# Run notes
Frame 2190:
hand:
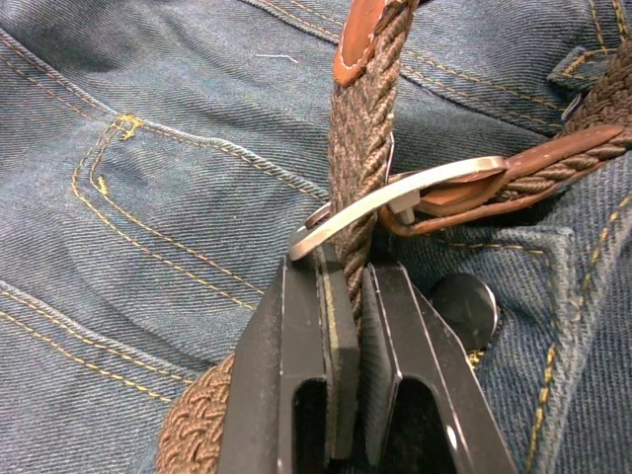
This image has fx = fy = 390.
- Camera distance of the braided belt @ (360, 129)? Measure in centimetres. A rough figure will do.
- The braided belt @ (360, 129) sits about 7 cm away.
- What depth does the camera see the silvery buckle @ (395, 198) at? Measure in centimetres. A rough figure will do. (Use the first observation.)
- Roughly 7 cm.
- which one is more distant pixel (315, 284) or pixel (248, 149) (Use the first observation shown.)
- The farther one is pixel (248, 149).
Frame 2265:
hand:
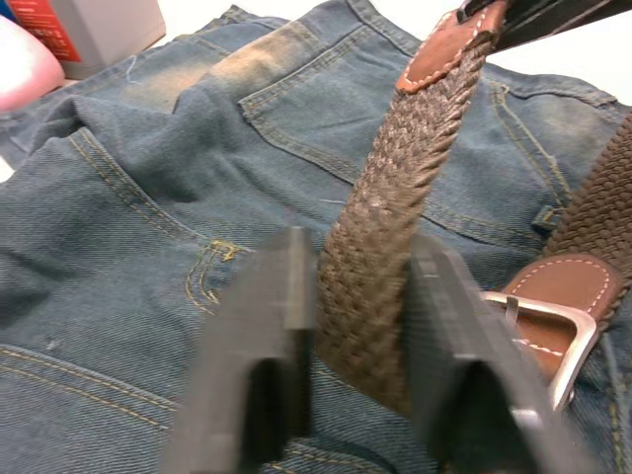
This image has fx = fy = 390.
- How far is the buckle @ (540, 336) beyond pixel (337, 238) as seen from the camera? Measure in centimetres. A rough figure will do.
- Depth difference is 4 cm.
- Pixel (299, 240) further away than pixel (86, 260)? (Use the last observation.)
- No
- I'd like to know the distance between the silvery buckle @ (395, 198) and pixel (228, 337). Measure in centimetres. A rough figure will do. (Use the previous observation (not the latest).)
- About 6 cm, straight-line.
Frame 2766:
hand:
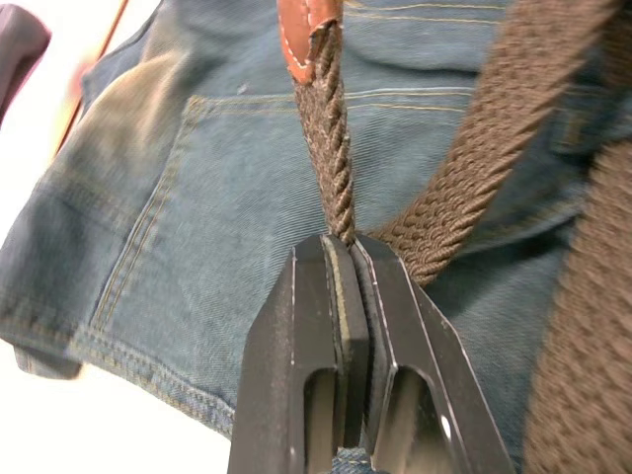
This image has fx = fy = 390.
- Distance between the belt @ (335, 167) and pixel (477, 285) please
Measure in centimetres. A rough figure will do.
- Best guess: 6 cm.
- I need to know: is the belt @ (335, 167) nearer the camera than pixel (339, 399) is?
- No
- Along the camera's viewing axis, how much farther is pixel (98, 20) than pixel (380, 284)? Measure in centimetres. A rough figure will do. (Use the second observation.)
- It's 28 cm deeper.
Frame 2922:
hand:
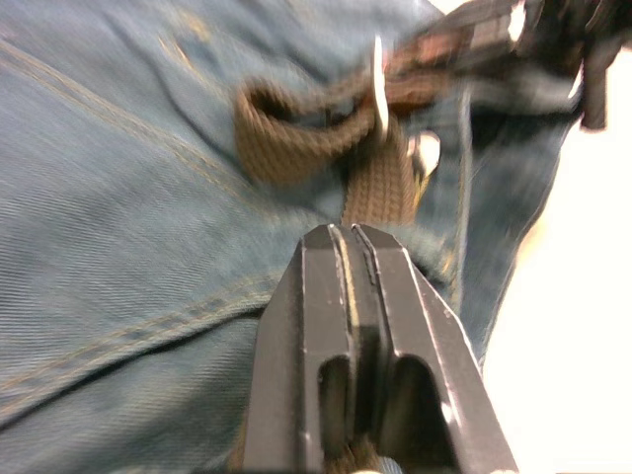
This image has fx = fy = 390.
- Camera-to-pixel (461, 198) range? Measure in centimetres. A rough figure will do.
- Roughly 16 cm from the viewpoint.
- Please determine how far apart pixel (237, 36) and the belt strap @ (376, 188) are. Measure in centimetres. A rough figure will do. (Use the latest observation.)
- I'd say 14 cm.
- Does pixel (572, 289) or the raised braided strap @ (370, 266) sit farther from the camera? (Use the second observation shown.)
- It's pixel (572, 289).
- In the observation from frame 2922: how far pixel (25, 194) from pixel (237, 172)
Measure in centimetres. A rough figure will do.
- My estimate is 7 cm.
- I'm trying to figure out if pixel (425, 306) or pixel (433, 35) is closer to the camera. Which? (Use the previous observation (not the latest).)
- Looks like pixel (425, 306).
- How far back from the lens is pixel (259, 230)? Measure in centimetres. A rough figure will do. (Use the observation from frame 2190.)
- I'd estimate 11 cm.
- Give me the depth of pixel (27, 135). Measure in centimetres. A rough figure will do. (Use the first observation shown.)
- The depth is 17 cm.
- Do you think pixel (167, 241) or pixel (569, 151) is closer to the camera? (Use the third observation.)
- Pixel (569, 151), I think.
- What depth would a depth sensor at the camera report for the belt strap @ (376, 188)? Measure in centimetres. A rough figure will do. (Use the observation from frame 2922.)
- 16 cm or so.
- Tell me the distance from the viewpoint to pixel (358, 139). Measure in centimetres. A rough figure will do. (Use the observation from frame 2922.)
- It's about 16 cm away.
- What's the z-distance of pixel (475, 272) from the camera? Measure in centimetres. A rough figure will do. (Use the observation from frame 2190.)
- Pixel (475, 272) sits about 8 cm away.
